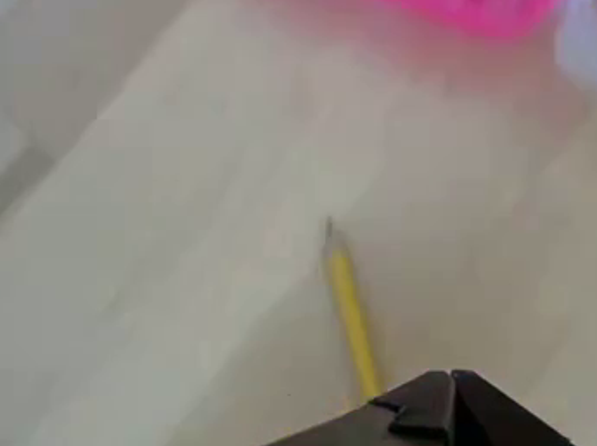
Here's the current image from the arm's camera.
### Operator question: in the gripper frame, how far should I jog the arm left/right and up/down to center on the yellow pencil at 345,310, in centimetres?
Shift 2.3 cm to the left and 2.0 cm down.

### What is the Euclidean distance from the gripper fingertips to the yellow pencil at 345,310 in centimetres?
My estimate: 10.3 cm.

